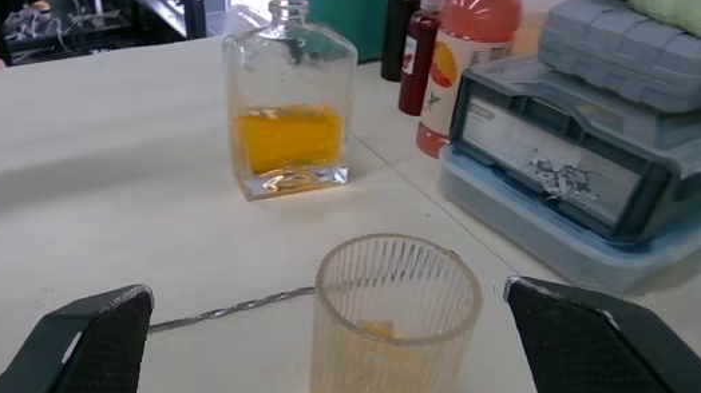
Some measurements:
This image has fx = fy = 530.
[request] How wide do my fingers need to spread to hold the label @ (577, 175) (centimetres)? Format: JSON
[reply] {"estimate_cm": 3.3}
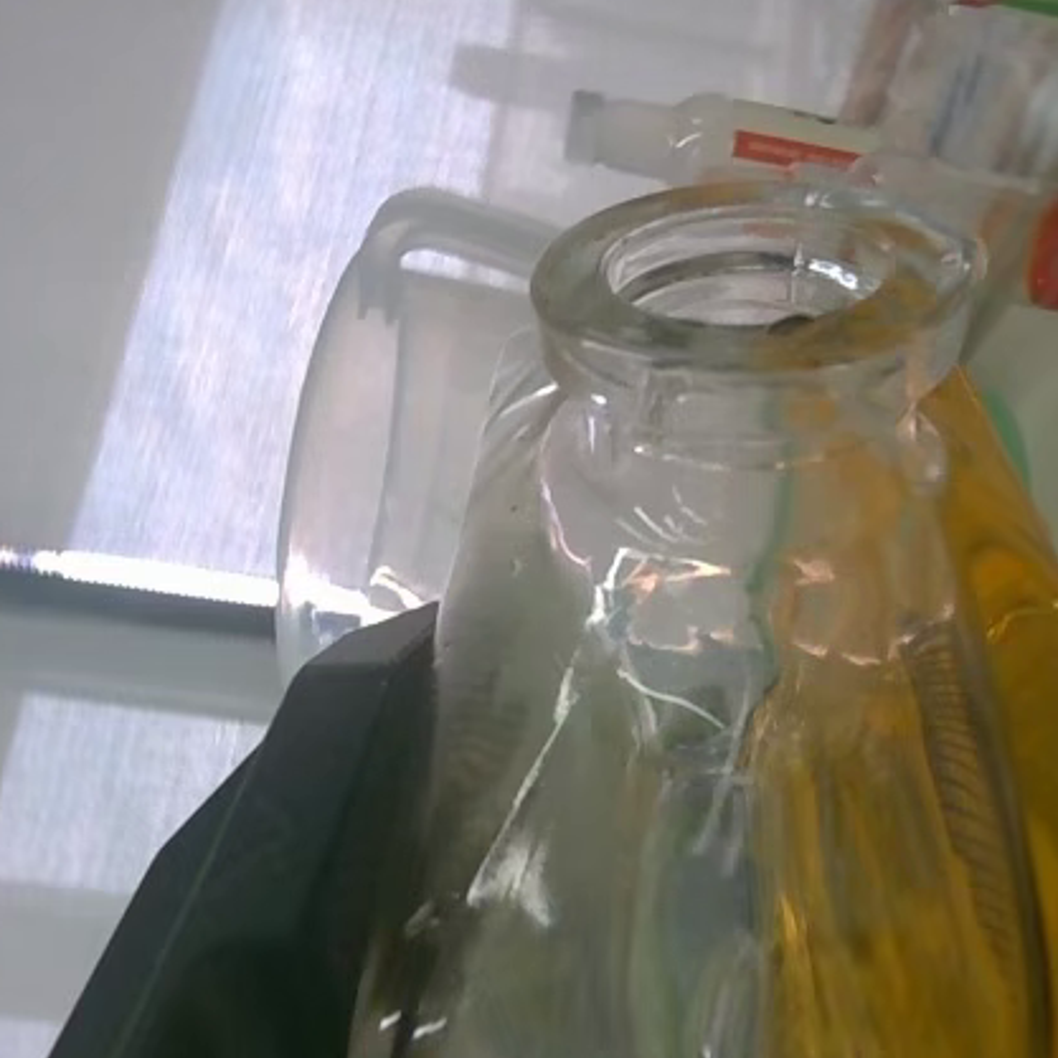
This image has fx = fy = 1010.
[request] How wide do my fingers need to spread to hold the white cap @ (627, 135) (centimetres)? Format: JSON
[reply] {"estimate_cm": 3.4}
